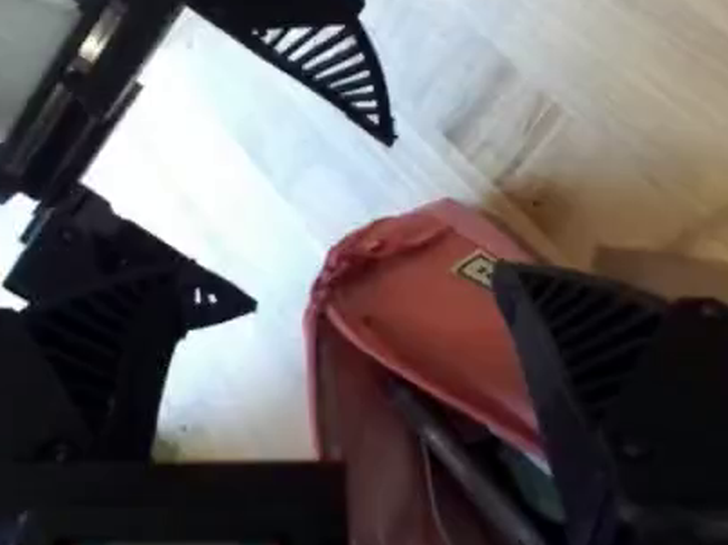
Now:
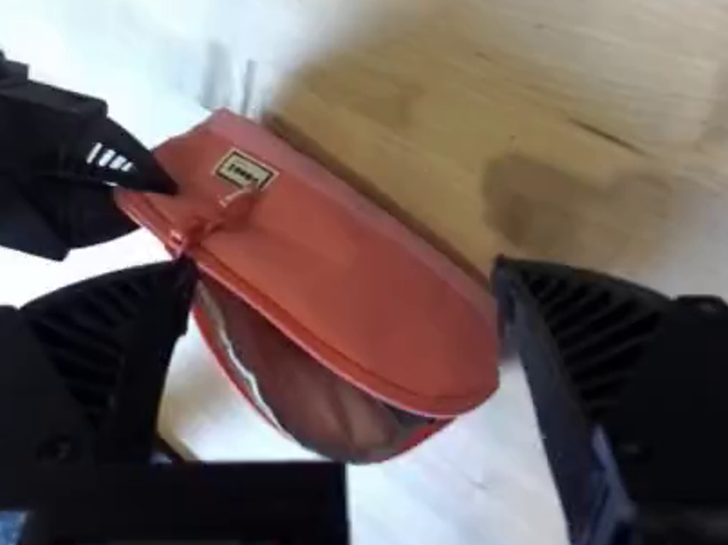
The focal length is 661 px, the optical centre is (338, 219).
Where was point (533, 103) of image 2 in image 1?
out of view
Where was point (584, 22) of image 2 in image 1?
out of view
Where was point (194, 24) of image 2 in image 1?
[475, 22]
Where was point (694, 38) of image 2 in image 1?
out of view
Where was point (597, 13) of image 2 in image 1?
out of view
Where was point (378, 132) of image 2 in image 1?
out of view
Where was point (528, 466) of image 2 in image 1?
out of view
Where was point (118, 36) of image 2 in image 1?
out of view
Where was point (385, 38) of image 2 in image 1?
out of view
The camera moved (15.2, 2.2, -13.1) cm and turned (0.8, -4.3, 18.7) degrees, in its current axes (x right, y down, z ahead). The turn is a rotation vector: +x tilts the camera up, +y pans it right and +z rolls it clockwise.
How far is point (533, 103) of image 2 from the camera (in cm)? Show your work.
In image 1: out of view, so can't triangulate
Depth by eye ~ 32.1 cm
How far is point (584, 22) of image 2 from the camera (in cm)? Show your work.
In image 1: out of view, so can't triangulate
Depth by eye ~ 30.0 cm
